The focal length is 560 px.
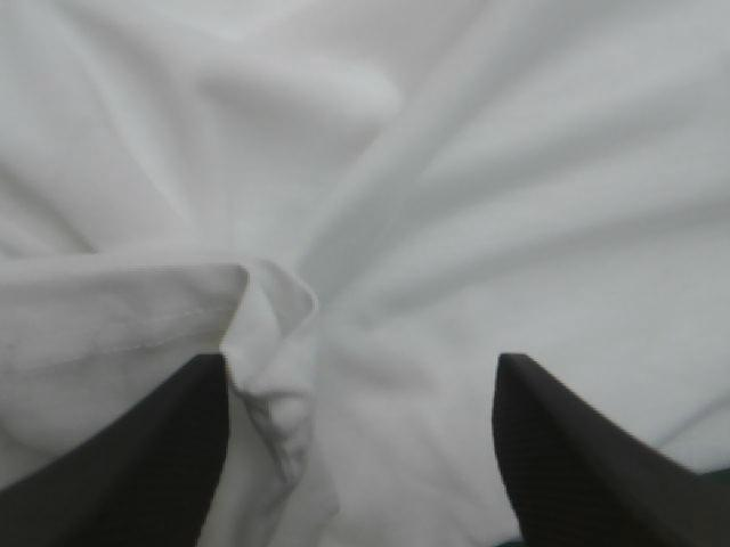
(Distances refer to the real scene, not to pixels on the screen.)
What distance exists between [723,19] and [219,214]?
156 millimetres

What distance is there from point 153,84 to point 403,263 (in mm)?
85

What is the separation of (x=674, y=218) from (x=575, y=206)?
0.104ft

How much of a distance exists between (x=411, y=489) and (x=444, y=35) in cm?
13.6

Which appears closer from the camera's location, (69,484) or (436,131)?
(69,484)

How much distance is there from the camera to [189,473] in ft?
0.317

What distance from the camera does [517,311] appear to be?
0.174 meters

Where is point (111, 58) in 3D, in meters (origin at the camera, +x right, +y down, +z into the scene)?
(-0.065, -0.049, 0.150)

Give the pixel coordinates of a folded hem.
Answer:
(246, 298)

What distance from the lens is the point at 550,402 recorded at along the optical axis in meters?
0.094

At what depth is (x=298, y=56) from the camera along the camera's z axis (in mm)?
155

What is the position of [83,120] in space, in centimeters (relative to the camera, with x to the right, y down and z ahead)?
(-7.3, -3.3, 15.1)

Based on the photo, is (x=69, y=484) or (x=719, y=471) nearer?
(x=69, y=484)

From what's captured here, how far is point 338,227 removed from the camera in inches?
6.45

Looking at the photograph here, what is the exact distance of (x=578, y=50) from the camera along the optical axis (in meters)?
0.162

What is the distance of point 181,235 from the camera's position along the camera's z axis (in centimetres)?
15.9

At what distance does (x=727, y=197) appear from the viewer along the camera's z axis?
0.574ft

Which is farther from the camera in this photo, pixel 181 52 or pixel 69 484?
pixel 181 52
